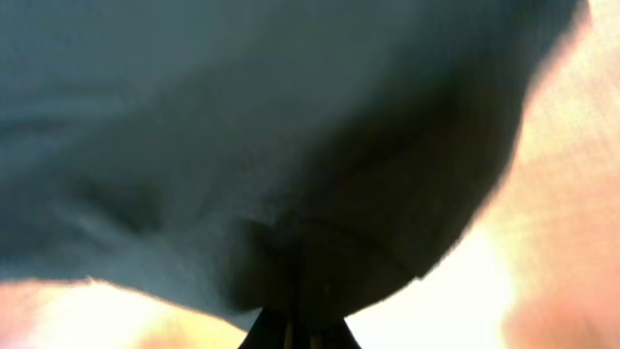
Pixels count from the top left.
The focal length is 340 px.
**The surface at (x=433, y=19) or the cloth at (x=231, y=126), which one's closer? Reply in plain English.**
Comparing how far the cloth at (x=231, y=126) and the surface at (x=433, y=19) are from the camera, the nearer is the surface at (x=433, y=19).

**In terms of depth, which comes first from the camera: the surface at (x=100, y=159) or the surface at (x=469, y=232)? Reply in plain English.**
In this photo, of the surface at (x=100, y=159) and the surface at (x=469, y=232), the one closer to the camera is the surface at (x=469, y=232).

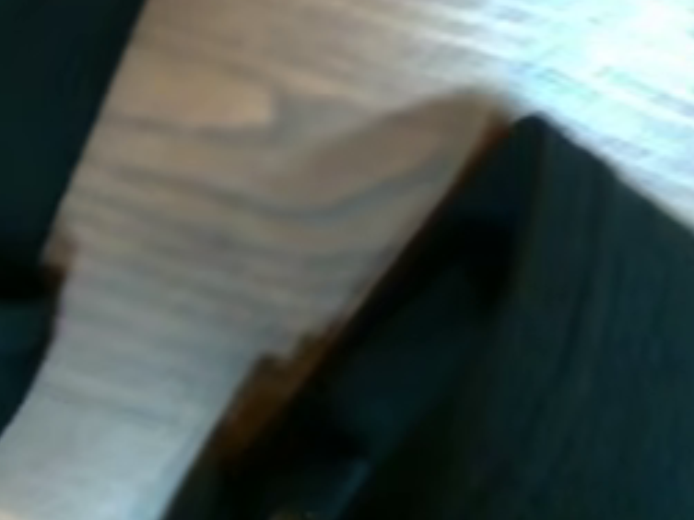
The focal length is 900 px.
**In terms of depth, which comes first from the camera: the surface at (x=12, y=513) or the surface at (x=26, y=313)? Reply in plain English.**
In this photo, of the surface at (x=12, y=513) and the surface at (x=26, y=313), the one closer to the camera is the surface at (x=26, y=313).

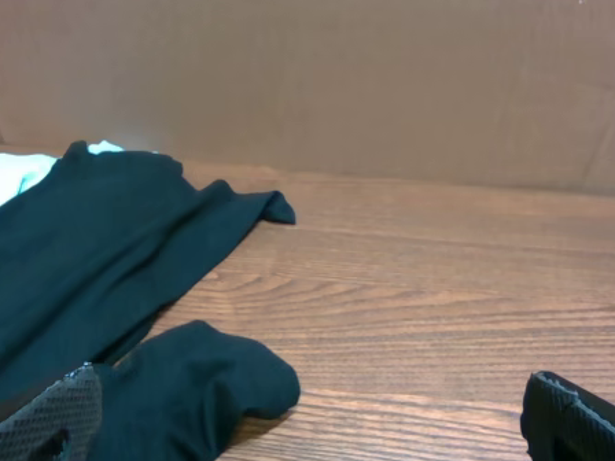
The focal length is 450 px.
**In terms of depth, which comes first from the camera: the surface at (x=125, y=158) or the black sleeve at (x=217, y=380)? Reply in plain English.**
In this photo, of the surface at (x=125, y=158) and the black sleeve at (x=217, y=380), the one closer to the camera is the black sleeve at (x=217, y=380).

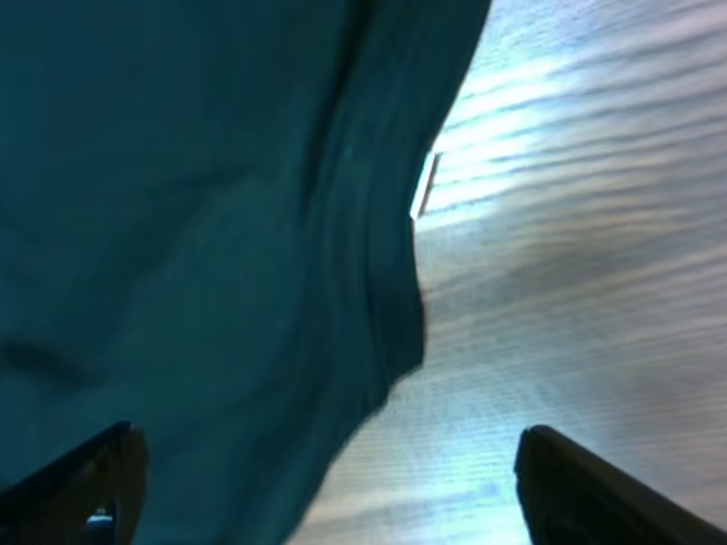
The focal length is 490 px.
**In terms of depth, which comes first from the camera: the surface at (x=123, y=327) or the surface at (x=123, y=447)? Reply in plain English.**
In this photo, of the surface at (x=123, y=327) and the surface at (x=123, y=447), the one closer to the camera is the surface at (x=123, y=447).

